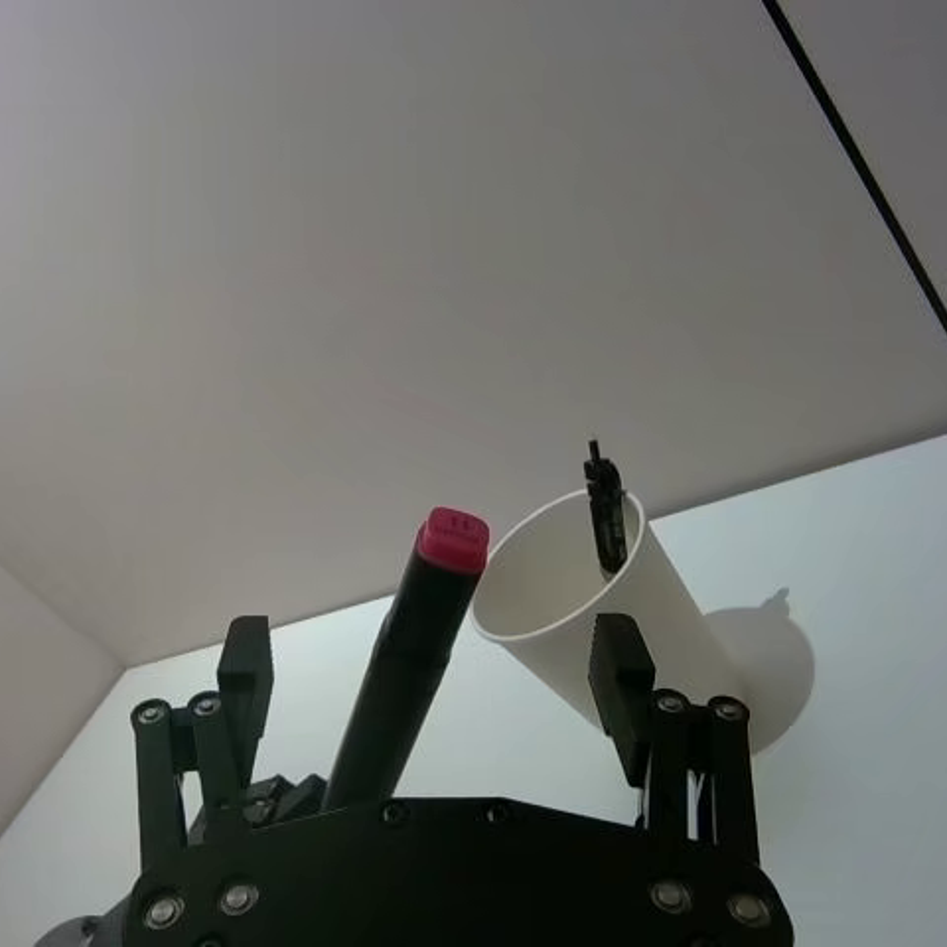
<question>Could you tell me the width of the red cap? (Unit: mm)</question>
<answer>13 mm</answer>
